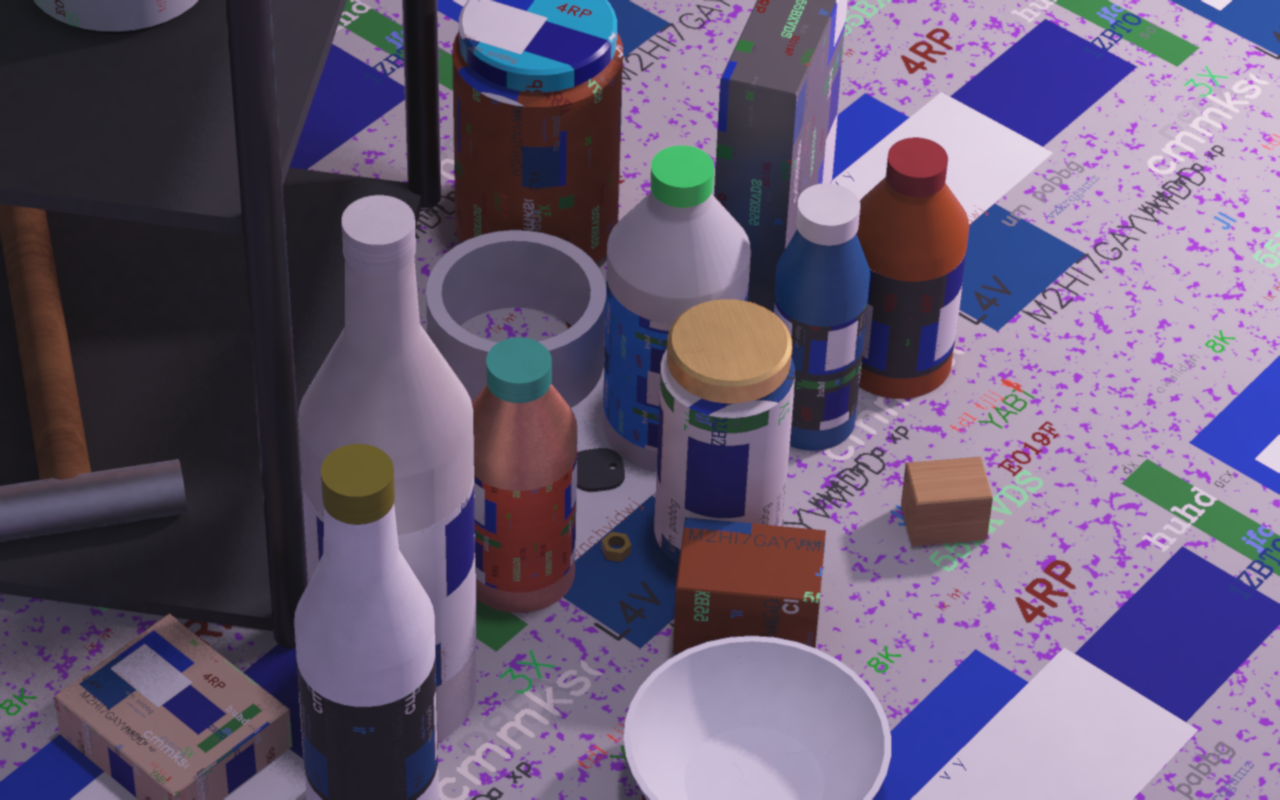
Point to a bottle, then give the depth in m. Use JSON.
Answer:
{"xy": [365, 646], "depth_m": 1.474}

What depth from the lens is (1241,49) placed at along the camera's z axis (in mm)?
2000

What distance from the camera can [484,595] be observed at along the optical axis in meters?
1.686

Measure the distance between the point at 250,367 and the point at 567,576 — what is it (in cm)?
21.7

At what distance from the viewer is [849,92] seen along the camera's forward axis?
6.445 ft

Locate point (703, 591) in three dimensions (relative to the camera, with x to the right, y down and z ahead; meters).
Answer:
(0.030, 0.090, 1.637)

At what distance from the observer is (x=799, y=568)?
1.647 m

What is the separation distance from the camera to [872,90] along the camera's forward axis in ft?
6.451

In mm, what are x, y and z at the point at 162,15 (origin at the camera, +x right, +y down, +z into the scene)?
(-214, -172, 1563)

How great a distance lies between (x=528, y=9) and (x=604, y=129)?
0.238ft

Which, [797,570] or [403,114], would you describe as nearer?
[797,570]

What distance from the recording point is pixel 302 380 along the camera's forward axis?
1781 millimetres

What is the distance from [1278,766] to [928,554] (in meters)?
0.203

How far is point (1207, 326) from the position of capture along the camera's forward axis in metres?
1.839

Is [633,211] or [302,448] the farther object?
[633,211]

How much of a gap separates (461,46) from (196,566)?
0.979ft

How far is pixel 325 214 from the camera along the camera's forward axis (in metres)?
1.869

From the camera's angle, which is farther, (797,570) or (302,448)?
(797,570)
